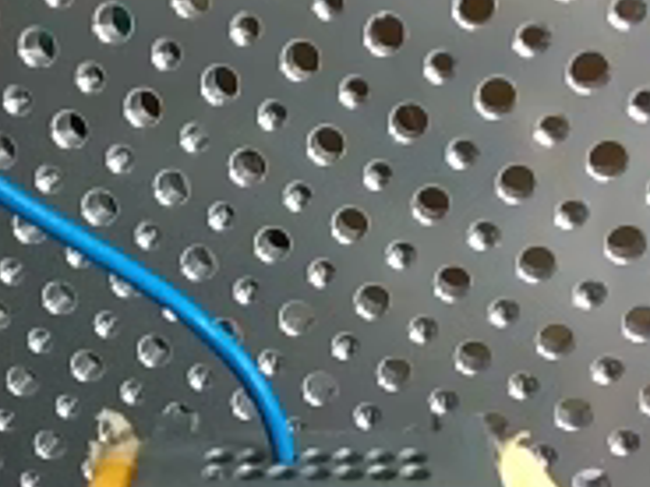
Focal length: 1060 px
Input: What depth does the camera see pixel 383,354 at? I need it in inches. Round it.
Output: 10 inches
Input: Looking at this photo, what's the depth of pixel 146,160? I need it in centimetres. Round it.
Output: 26 centimetres
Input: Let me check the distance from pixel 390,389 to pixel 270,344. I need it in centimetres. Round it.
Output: 3 centimetres
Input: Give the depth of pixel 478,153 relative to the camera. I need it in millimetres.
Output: 247 millimetres
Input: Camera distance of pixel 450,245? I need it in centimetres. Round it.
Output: 25 centimetres
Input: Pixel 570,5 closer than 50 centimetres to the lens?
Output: yes
